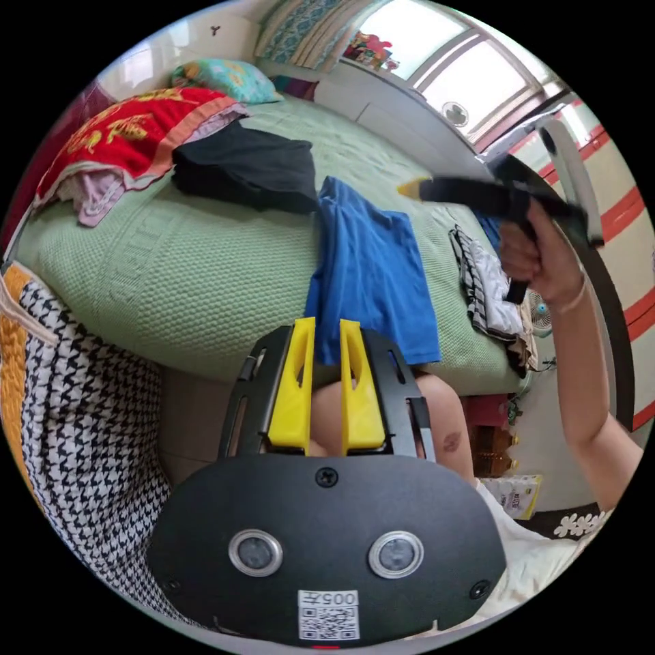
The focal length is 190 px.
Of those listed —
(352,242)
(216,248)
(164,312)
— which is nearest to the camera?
(164,312)

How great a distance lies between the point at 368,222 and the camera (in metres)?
0.395

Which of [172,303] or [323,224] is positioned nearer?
[172,303]

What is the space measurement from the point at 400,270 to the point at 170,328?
0.453m

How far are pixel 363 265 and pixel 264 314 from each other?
20.1 cm

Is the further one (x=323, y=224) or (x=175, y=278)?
(x=323, y=224)

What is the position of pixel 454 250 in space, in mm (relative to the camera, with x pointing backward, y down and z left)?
(-659, -343, -519)

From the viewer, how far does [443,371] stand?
437 mm

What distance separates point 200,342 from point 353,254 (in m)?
0.295

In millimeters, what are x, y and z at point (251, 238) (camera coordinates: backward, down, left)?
(-294, -164, 137)

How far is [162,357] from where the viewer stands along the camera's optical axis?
8.89 inches

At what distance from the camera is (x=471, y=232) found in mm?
1027

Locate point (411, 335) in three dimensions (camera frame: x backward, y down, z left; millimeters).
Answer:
(-355, 5, -159)

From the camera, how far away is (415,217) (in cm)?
58.4

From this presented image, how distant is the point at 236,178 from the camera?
25.3cm

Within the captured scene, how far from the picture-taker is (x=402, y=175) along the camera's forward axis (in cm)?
78.3

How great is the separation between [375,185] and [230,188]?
0.503 meters

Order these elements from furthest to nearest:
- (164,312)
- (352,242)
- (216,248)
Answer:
(352,242)
(216,248)
(164,312)

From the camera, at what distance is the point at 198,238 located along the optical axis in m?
0.248

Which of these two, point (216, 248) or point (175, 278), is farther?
point (216, 248)

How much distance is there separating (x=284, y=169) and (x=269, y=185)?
11.3 cm

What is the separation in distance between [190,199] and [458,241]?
0.921m

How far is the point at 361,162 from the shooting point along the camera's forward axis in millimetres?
576
